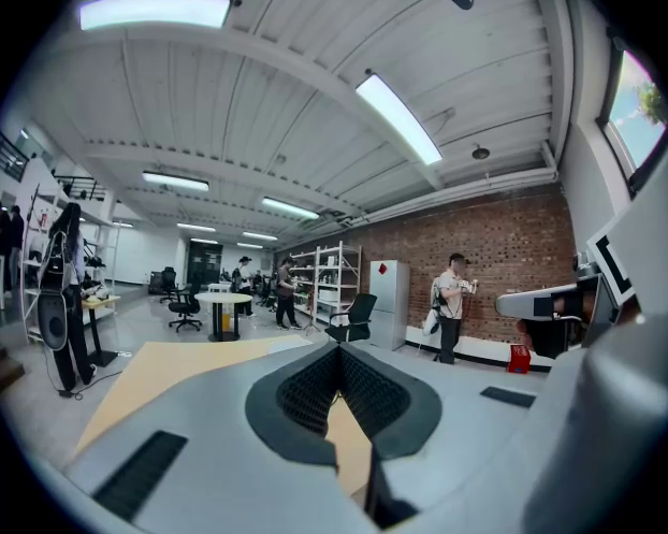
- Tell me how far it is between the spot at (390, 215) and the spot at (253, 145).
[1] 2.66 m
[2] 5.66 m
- [1] 2.66 m
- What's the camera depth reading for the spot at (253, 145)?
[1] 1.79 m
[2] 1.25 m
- [1] 1.79 m
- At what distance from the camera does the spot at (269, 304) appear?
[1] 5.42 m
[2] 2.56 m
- [1] 5.42 m
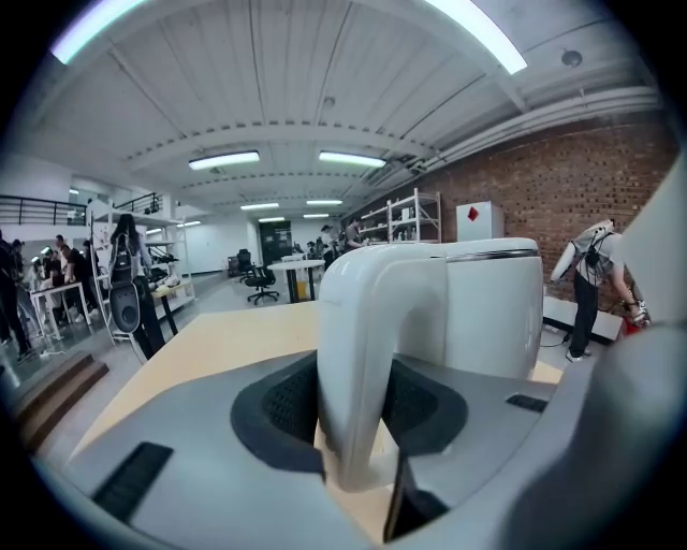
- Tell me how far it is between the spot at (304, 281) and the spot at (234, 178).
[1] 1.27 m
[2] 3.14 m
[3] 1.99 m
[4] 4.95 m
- [2] 3.14 m
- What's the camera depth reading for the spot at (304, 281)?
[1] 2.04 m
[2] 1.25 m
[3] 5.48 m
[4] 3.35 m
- [4] 3.35 m
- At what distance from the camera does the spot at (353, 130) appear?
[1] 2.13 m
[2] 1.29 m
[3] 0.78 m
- [1] 2.13 m
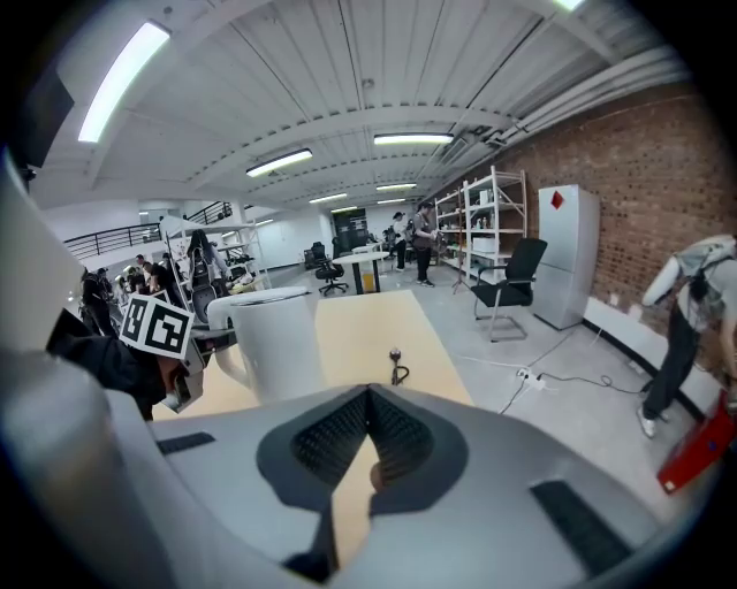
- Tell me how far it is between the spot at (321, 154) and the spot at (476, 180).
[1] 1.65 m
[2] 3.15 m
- [2] 3.15 m
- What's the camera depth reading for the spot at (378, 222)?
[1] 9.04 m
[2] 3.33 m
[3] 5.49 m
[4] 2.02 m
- [3] 5.49 m
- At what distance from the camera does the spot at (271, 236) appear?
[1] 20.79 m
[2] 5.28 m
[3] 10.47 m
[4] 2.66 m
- [2] 5.28 m
